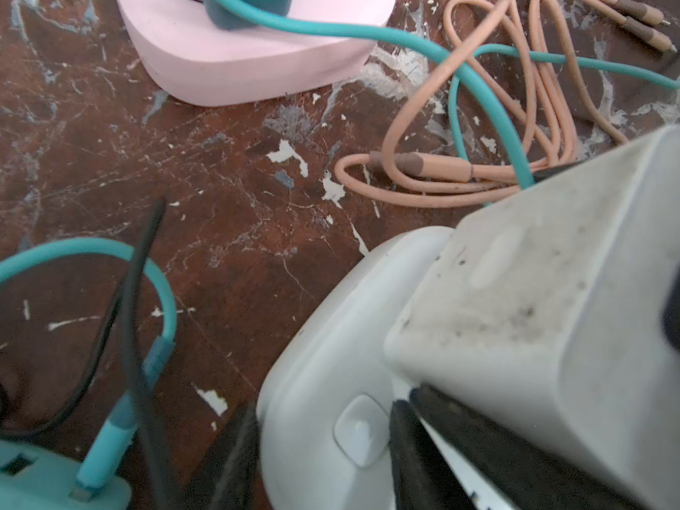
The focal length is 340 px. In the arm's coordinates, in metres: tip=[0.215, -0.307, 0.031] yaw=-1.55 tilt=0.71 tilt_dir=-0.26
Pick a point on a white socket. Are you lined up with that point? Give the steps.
White socket: pixel (329, 399)
Where the gripper would land if lowered straight down: (321, 424)
Error right in the picture ≈ 0.002 m
Error up in the picture ≈ 0.006 m
Picture right, in the arm's axes = (cos(yaw), sin(yaw)) = (cos(-1.55), sin(-1.55)) = (0.021, -1.000)
Picture up, in the arm's axes = (-sin(yaw), cos(yaw)) = (1.000, 0.021)
Move = error right × picture right + error up × picture up = 0.002 × (0.021, -1.000) + 0.006 × (1.000, 0.021) = (0.006, -0.002) m
New position = tip + move = (0.215, -0.307) + (0.006, -0.002) = (0.221, -0.309) m
Distance to move = √(0.006² + (-0.002)²) = 0.006 m
Lined up (within 0.02 m)? 0.006 < 0.02, so yes
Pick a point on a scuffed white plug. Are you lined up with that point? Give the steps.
Scuffed white plug: pixel (577, 320)
Where the gripper would land if lowered straight down: (321, 424)
Error right in the picture ≈ 0.021 m
Error up in the picture ≈ 0.028 m
Picture right, in the arm's axes = (cos(yaw), sin(yaw)) = (cos(-1.55), sin(-1.55)) = (0.021, -1.000)
Picture up, in the arm's axes = (-sin(yaw), cos(yaw)) = (1.000, 0.021)
Move = error right × picture right + error up × picture up = 0.021 × (0.021, -1.000) + 0.028 × (1.000, 0.021) = (0.028, -0.020) m
New position = tip + move = (0.215, -0.307) + (0.028, -0.020) = (0.243, -0.327) m
Distance to move = √(0.028² + (-0.020)²) = 0.034 m
Lined up (within 0.02 m)? 0.034 ≥ 0.02, so no
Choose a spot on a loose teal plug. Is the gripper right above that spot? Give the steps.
Loose teal plug: pixel (18, 488)
Where the gripper would land if lowered straight down: (321, 424)
Error right in the picture ≈ -0.073 m
Error up in the picture ≈ -0.010 m
Picture right, in the arm's axes = (cos(yaw), sin(yaw)) = (cos(-1.55), sin(-1.55)) = (0.021, -1.000)
Picture up, in the arm's axes = (-sin(yaw), cos(yaw)) = (1.000, 0.021)
Move = error right × picture right + error up × picture up = -0.073 × (0.021, -1.000) + (-0.010) × (1.000, 0.021) = (-0.012, 0.073) m
New position = tip + move = (0.215, -0.307) + (-0.012, 0.073) = (0.203, -0.234) m
Distance to move = √((-0.012)² + 0.073²) = 0.074 m
Lined up (within 0.02 m)? 0.074 ≥ 0.02, so no
